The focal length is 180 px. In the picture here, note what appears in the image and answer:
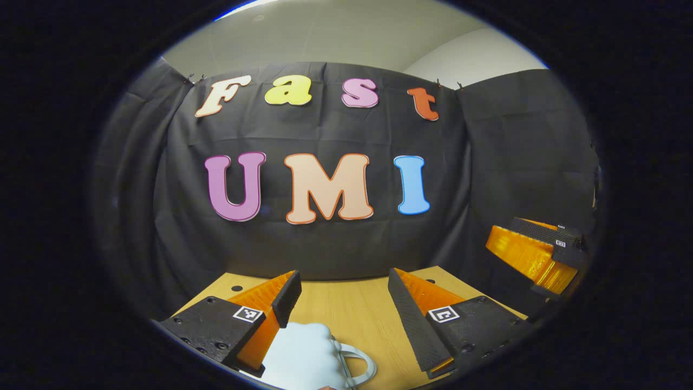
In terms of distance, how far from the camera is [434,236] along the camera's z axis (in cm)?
74.9

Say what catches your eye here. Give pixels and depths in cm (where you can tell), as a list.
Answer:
- loop handle (361, 362)
- wooden table (352, 309): 50.8 cm

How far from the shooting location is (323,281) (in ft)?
2.33

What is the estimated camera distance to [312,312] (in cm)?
47.9

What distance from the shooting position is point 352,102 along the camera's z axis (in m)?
0.68

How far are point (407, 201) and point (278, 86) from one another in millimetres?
856

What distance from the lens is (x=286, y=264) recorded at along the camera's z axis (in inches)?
25.28

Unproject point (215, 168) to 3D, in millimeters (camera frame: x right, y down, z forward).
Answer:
(-541, -143, 557)

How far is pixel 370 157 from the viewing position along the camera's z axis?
695mm

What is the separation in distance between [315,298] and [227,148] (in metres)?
0.79

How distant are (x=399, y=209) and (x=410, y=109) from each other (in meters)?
0.57

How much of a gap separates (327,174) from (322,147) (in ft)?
0.41

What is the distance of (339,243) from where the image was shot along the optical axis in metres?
0.67

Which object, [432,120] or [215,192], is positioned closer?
[215,192]

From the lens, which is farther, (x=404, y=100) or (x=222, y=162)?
(x=404, y=100)

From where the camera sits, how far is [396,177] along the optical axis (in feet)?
2.34

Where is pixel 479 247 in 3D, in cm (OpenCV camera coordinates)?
(68.1, 28.0, 66.8)
